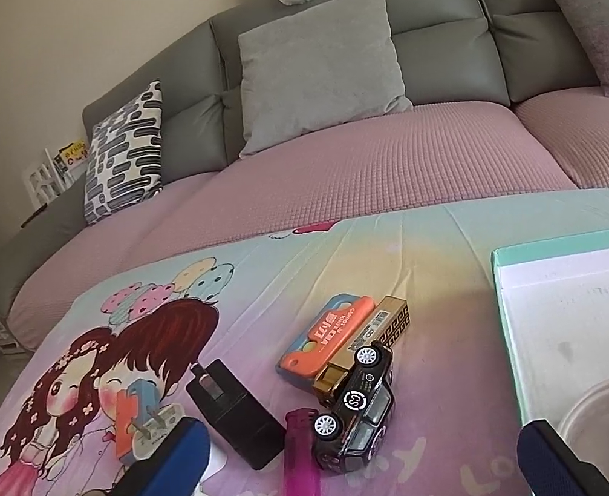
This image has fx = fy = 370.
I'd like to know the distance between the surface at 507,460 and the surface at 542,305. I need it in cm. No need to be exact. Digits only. 10
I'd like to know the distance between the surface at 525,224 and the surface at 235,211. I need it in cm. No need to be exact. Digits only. 42
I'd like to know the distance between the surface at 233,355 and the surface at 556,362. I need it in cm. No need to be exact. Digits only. 22
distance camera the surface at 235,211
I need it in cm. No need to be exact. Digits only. 57
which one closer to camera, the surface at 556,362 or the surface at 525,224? surface at 556,362
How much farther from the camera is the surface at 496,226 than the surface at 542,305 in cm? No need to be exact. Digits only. 9
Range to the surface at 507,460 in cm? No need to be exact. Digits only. 13
